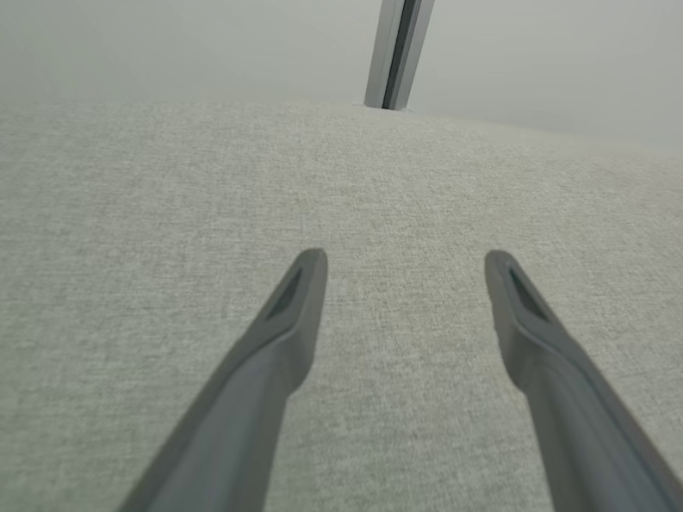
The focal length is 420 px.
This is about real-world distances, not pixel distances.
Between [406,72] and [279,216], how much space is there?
1.660 ft

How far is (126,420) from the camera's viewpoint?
5.10 inches

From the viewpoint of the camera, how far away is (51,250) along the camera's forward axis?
17.3cm

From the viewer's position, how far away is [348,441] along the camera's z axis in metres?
0.129

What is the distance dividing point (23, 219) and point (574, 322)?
22.9cm

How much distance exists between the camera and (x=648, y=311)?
0.589ft

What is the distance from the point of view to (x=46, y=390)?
0.134 metres

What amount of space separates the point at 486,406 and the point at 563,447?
0.083m

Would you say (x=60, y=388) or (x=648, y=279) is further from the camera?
(x=648, y=279)

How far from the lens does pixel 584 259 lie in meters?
0.203

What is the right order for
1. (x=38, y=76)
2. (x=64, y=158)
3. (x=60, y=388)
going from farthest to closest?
(x=38, y=76) > (x=64, y=158) > (x=60, y=388)

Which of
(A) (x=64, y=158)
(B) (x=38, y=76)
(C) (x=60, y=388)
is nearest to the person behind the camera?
(C) (x=60, y=388)

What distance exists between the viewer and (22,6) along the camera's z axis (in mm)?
513

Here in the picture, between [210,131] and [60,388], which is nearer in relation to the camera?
[60,388]

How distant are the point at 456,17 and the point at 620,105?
1.189 feet

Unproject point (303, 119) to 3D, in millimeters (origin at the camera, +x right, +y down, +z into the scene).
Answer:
(-25, -93, 289)

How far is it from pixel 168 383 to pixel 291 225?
8.4 centimetres

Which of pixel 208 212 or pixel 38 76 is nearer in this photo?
pixel 208 212

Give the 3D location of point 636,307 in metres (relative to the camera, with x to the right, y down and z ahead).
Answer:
(0.141, 0.026, 0.180)

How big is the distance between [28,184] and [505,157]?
26.8 centimetres

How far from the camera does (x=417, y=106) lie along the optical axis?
2.136ft

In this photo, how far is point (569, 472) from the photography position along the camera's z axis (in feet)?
0.193

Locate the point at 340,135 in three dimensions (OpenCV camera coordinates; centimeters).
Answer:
(0.0, -7.9, 27.6)
